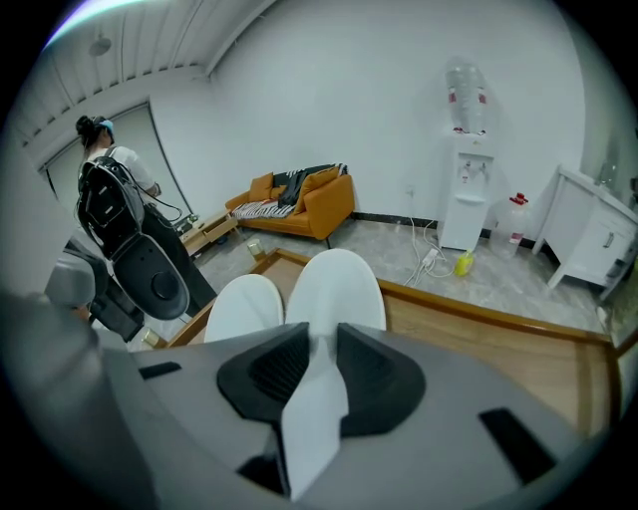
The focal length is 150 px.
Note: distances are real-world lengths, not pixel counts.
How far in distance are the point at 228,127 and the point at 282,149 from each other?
1.226m

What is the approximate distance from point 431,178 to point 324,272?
139.9 cm

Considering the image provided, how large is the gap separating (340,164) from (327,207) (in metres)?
0.579

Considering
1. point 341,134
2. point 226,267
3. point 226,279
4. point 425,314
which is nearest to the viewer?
point 425,314

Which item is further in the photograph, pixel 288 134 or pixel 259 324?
pixel 288 134

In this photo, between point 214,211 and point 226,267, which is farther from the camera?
point 214,211

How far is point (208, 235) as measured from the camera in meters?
1.492

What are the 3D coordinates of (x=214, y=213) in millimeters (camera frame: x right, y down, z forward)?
(-1656, -588, 1934)

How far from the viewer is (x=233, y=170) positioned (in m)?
2.110

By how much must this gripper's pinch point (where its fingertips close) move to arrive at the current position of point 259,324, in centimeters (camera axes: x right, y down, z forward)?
(-6.9, 3.1, 5.1)

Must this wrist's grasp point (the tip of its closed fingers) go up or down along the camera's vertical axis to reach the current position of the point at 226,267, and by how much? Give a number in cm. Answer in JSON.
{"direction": "down", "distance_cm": 12.3}

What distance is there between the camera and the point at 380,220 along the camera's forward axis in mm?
1575

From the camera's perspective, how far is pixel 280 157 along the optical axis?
173.3 cm

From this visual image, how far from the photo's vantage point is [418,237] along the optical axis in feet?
4.029

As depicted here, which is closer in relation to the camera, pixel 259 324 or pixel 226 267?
pixel 259 324

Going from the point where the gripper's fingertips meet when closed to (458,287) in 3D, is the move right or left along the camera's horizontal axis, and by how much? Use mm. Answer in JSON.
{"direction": "right", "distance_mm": 875}

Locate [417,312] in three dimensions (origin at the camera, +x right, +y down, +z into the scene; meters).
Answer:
(0.105, 0.068, 0.148)

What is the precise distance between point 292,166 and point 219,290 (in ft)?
5.491

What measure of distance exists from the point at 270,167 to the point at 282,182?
14.11 inches

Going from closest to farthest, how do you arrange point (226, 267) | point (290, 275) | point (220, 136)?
point (290, 275)
point (226, 267)
point (220, 136)

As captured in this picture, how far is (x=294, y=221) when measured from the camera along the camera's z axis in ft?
4.227

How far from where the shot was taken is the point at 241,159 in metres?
2.038

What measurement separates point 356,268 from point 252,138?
8.172 feet

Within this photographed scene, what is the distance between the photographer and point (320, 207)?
1149 mm

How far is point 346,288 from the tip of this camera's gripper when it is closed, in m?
0.056

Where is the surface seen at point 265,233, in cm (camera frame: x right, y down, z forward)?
(-82.4, -26.6, 200.8)

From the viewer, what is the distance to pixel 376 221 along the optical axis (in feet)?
5.266
